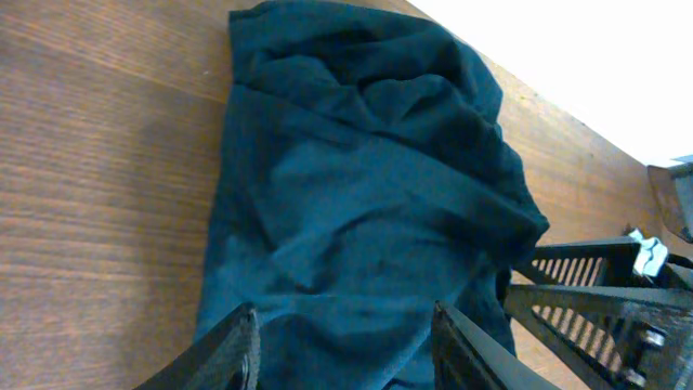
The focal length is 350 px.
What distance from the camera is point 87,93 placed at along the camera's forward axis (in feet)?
0.563

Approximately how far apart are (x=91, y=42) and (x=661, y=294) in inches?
11.95

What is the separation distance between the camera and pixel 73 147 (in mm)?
166

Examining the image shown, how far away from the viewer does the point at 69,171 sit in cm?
16.5

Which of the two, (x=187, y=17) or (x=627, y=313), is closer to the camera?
(x=627, y=313)

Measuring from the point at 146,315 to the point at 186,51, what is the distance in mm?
147

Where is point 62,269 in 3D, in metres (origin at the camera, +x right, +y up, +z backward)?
(-0.131, -0.034, -0.159)

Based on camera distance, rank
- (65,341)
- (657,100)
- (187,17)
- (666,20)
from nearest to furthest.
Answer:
(65,341) → (187,17) → (666,20) → (657,100)

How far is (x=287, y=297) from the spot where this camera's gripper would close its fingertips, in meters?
0.095

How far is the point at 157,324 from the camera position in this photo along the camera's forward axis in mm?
181

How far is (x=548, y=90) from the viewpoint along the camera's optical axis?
47.1 cm

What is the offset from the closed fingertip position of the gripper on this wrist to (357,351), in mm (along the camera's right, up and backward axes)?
(6, -49, -91)

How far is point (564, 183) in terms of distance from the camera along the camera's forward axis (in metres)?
0.500

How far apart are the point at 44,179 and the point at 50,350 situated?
77 millimetres

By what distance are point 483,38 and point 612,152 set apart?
444 mm

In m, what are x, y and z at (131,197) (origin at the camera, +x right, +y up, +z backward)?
(-0.111, -0.001, -0.179)

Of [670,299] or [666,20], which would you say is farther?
[666,20]

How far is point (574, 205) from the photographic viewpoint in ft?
1.691

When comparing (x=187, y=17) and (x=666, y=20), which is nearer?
(x=187, y=17)

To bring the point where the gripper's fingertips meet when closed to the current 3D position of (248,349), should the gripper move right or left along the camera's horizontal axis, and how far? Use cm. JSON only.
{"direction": "left", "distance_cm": 2.3}

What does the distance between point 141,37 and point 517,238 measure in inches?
9.77

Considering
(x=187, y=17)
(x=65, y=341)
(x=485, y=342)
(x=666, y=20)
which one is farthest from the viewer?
(x=666, y=20)

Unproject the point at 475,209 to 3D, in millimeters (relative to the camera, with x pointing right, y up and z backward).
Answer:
(77, -8, -211)

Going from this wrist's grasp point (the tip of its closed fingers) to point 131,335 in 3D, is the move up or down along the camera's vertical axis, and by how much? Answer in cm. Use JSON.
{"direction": "down", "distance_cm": 3.6}

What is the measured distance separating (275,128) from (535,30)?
12.67 inches

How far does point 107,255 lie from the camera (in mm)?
170

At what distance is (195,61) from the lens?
0.669ft
